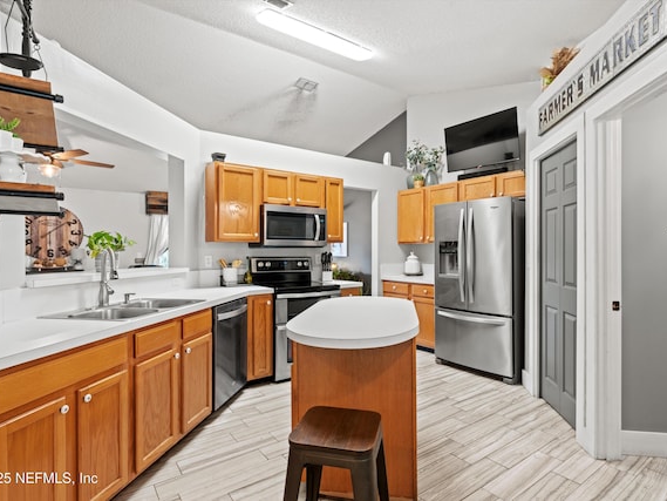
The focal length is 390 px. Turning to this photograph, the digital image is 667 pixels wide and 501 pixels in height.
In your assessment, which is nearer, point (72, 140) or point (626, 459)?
point (626, 459)

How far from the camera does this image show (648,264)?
89.3 inches

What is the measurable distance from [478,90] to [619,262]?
11.0 ft

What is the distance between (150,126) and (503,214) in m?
3.16

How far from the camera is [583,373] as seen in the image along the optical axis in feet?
7.68

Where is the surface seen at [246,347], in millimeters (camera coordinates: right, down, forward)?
(-757, 851, 3392)

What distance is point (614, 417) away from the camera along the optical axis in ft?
7.30

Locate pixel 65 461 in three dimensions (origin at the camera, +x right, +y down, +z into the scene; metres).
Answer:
(-1.07, 0.84, 1.56)

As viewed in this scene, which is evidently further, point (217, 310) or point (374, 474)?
point (217, 310)

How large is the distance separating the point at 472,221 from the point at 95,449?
3359mm

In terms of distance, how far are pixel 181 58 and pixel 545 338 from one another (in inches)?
167

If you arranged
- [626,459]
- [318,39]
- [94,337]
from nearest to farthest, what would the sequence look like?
[94,337], [626,459], [318,39]

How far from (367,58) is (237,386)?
3.49 meters

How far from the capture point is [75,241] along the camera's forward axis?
6839 mm

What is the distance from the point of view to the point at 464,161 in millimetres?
4612

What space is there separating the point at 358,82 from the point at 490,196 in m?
2.26

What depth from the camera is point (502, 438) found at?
2495 mm

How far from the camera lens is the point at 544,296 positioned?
3100mm

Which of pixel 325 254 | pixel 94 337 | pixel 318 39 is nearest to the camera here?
pixel 94 337

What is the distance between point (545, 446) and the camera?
7.82ft

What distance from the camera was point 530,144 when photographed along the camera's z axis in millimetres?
3356

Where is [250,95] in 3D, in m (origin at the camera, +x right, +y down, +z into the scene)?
(-1.01, -1.88, 4.71)

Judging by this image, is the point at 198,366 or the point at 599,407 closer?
the point at 599,407
